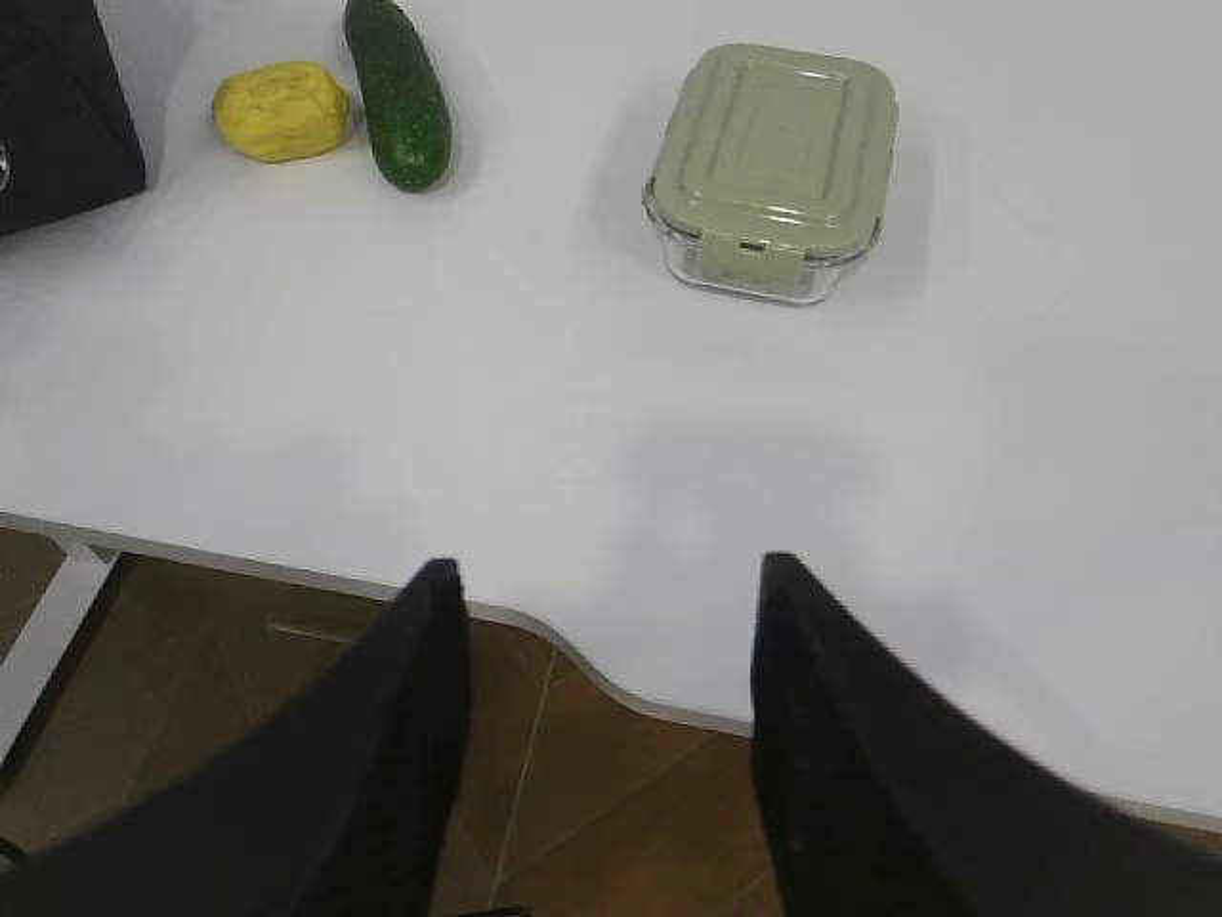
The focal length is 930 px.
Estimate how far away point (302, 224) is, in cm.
48.5
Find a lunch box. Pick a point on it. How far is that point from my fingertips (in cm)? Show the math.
Where the fingertips would meet: at (606, 620), depth ≈ 12.1 cm
Lunch box: at (772, 170), depth ≈ 42.2 cm
Ahead = object depth − fingertip depth = 42.2 − 12.1 = 30.1 cm
Right of the fingertips ≈ 7.2 cm
Down from the fingertips ≈ -13.9 cm
Total distance = √(ahead² + right² + down²) = √(30.1² + 7.2² + (-13.9)²) = 33.9 cm
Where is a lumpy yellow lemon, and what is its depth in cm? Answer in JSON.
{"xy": [283, 109], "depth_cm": 48.3}
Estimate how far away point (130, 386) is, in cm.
42.3
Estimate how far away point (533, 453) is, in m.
0.405
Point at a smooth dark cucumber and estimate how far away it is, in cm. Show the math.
Location: (398, 90)
Edges: (364, 101), (440, 84)
Span in the image = √((440 − 364)² + (101 − 84)²) = 78 px
Physical span ≈ 4.1 cm
Depth = focal length × physical span ÷ span in the image = 930 × 4.1 ÷ 78 = 48.9 cm
